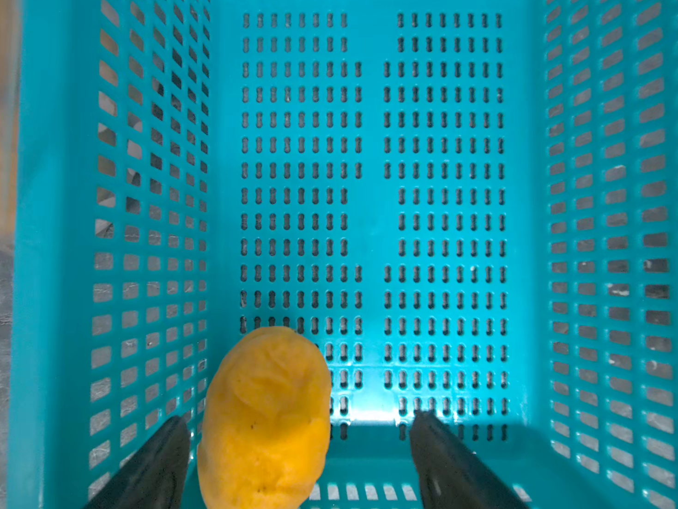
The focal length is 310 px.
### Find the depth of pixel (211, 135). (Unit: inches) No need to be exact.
7 inches

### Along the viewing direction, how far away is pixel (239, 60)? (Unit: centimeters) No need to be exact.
19 centimeters

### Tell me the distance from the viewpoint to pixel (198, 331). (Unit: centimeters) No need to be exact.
16 centimeters

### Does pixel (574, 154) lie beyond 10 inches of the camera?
no

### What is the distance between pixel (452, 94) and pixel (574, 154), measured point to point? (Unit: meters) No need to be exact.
0.07 meters

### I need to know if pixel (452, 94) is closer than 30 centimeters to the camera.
yes

